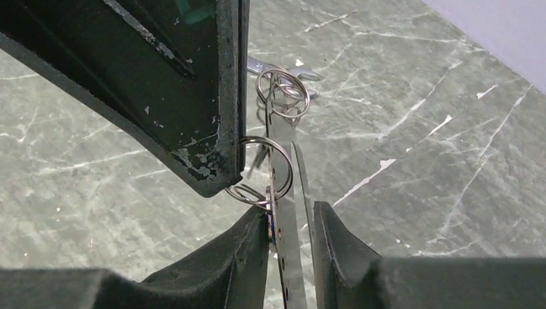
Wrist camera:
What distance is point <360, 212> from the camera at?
14.6 in.
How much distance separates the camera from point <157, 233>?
The depth is 13.7 in.
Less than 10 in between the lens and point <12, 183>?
no
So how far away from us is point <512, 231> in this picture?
14.5 in, roughly.
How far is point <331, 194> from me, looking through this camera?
The camera is 15.0 in from point <331, 194>.
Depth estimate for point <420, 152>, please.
About 16.5 in from the camera.
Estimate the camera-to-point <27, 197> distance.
14.2 in from the camera.
